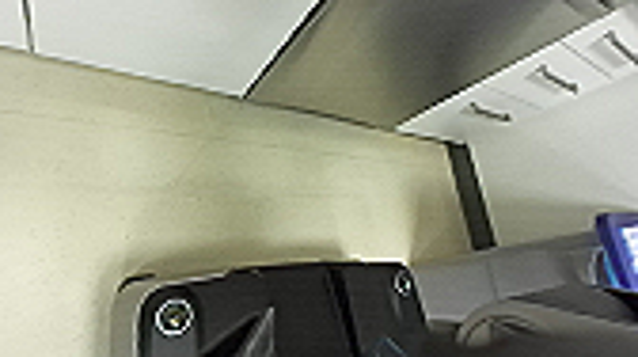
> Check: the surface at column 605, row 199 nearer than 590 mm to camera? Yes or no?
no
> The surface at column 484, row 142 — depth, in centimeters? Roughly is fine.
about 155 cm
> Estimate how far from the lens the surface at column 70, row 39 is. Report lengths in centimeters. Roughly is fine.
about 73 cm
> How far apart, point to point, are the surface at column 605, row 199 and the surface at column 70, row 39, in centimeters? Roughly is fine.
about 162 cm
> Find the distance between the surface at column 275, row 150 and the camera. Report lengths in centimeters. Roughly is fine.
about 112 cm
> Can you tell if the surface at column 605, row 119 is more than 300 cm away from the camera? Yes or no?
no
